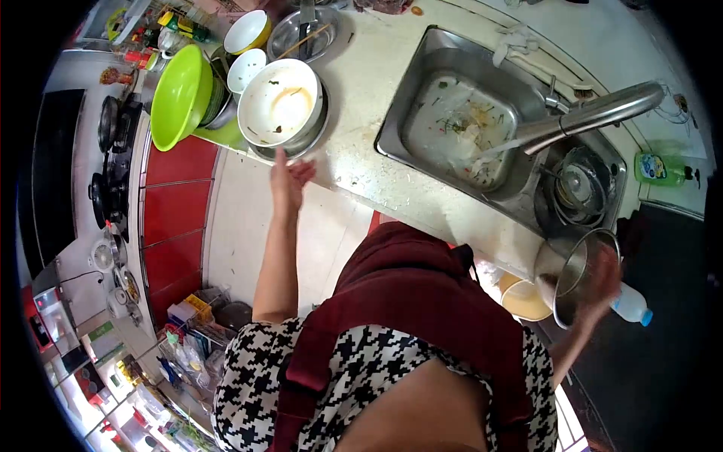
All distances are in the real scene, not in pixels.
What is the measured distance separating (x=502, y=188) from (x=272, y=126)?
0.65 m

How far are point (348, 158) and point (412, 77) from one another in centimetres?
25.7

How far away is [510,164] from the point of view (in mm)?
583

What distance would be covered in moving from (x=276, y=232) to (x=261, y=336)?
201mm

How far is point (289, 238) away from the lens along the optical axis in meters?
0.38

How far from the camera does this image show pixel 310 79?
1.427 ft

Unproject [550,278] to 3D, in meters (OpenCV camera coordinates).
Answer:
(0.389, 0.105, 0.375)

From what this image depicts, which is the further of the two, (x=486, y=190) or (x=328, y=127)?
(x=486, y=190)

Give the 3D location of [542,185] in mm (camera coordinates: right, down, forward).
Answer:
(474, -121, 491)

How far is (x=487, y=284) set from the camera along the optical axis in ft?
3.41

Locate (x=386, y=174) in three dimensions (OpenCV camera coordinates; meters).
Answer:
(0.036, -0.115, 0.475)

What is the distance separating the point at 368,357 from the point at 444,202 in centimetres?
37.7

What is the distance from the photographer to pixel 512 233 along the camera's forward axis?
449 millimetres

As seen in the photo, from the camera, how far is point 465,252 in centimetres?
38.0

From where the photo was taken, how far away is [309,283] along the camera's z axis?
5.268 ft

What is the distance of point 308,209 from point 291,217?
997 mm

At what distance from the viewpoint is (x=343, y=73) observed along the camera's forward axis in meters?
0.43

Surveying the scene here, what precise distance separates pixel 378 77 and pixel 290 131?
0.758 feet

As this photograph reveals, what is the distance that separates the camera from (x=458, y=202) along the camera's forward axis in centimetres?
46.3
